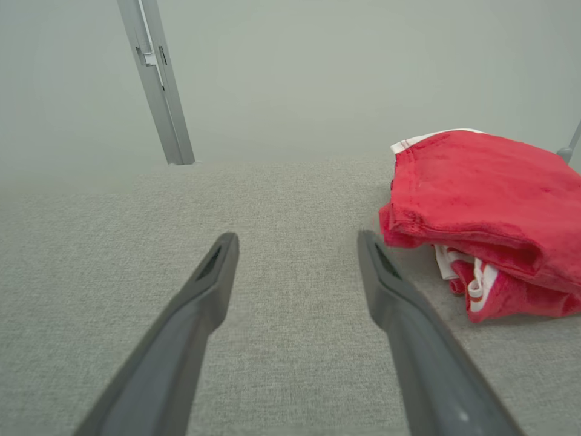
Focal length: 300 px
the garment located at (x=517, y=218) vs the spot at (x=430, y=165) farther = spot at (x=430, y=165)
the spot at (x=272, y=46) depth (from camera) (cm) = 60.7
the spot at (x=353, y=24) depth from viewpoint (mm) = 585
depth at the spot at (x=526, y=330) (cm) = 19.3
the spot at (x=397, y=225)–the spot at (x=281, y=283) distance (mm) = 95
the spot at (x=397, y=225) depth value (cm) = 19.5
